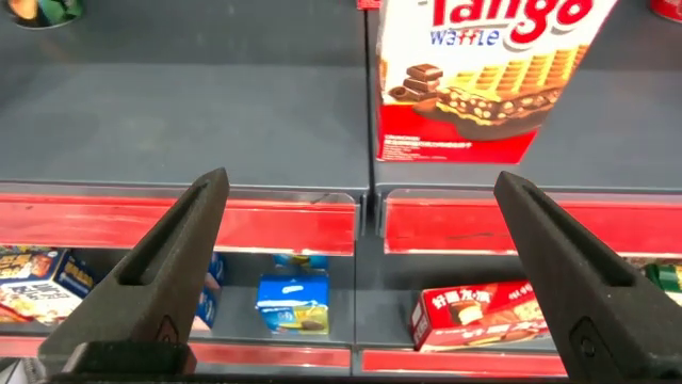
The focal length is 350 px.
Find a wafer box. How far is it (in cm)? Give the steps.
Location: (480, 58)
Edge pixels: (378, 81), (568, 81)
Size in pixels = 568 - 378 = 190 px
Actual size ≈ 9.6 cm
Distance from the camera = focal length · actual size / size in pixels = 350 · 9.6 / 190 = 17.7 cm
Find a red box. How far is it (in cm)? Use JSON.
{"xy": [486, 314], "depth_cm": 45.3}
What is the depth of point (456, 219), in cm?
21.5
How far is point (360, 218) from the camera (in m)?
0.23
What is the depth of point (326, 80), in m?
0.29
